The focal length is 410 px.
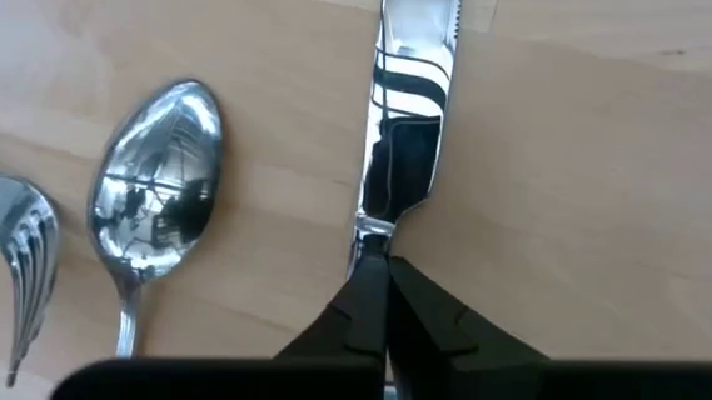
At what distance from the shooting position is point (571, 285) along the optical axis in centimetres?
9.6

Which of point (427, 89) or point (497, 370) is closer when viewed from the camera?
point (497, 370)

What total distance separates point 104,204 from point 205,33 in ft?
0.172

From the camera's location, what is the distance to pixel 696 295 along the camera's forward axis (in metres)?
0.093

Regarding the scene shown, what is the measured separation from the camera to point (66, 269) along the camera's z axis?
0.115 metres

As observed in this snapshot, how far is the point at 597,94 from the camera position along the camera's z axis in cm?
9.0

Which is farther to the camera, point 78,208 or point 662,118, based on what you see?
point 78,208

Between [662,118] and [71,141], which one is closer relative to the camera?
[662,118]

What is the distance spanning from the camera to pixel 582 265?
95mm

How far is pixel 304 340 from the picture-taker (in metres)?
0.061

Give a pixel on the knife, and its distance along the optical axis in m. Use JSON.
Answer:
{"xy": [407, 118], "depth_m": 0.095}

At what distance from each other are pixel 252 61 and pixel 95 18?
4.4cm

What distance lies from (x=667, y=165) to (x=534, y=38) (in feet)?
0.132

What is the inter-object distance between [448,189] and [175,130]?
2.73 inches

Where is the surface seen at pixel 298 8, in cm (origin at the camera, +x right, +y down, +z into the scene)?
(-1.4, -4.5, 9.7)

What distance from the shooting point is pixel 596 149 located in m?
0.092

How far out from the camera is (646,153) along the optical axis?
0.090 meters

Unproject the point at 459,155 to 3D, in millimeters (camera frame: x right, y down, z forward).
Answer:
(24, -10, 96)
